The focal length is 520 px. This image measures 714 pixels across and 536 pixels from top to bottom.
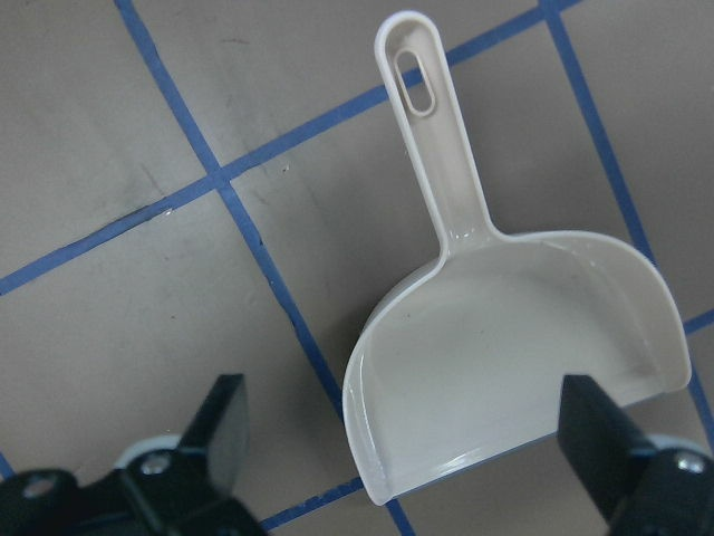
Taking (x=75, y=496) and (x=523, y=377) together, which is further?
(x=523, y=377)

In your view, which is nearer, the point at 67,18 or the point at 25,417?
the point at 67,18

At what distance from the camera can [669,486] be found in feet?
0.308

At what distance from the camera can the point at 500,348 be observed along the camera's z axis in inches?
14.57

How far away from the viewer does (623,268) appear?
1.165 ft

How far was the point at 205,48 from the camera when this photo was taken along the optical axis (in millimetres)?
331

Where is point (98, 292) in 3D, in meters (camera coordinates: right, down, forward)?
(-0.178, 0.017, 0.350)

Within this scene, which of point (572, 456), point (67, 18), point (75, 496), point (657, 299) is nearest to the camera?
point (75, 496)

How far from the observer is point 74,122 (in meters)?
0.335

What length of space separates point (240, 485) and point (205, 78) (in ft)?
0.928

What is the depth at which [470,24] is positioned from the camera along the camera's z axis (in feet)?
1.097

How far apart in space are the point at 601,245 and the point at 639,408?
0.428ft

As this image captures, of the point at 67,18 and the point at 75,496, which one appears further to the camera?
the point at 67,18

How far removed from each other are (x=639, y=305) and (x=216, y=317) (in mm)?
296

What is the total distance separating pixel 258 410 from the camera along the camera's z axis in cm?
36.5

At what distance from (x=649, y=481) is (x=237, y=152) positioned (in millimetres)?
302

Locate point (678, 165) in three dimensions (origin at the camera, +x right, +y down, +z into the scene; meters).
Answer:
(0.217, -0.069, 0.352)

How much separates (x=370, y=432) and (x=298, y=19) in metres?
0.286

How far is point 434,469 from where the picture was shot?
0.379 m

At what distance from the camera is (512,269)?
0.361 meters

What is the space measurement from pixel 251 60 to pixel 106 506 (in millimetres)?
298

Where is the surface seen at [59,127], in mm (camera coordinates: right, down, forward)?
(-197, -91, 336)

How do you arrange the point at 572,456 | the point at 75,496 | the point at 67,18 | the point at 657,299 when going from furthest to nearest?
the point at 657,299 > the point at 67,18 > the point at 572,456 > the point at 75,496
